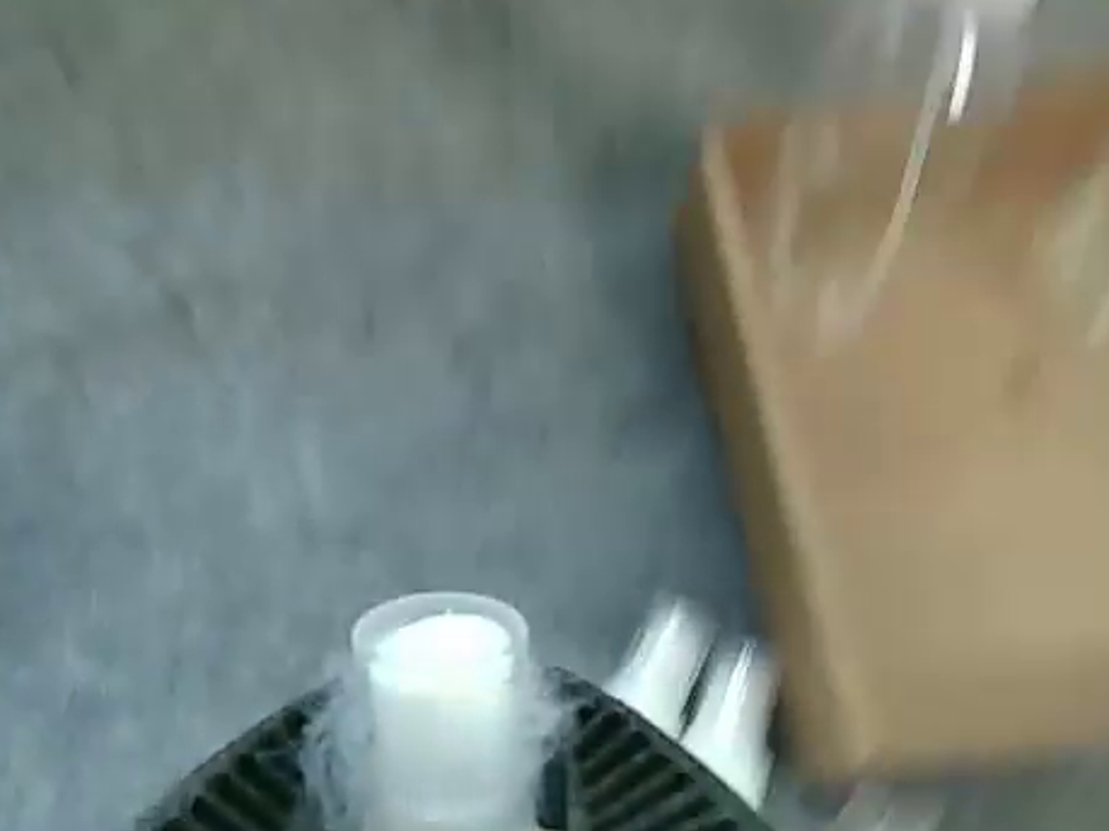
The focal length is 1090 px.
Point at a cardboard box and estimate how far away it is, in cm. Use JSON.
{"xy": [972, 472], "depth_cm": 28.5}
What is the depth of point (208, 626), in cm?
28.1
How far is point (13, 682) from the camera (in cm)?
27.9
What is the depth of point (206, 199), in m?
0.31
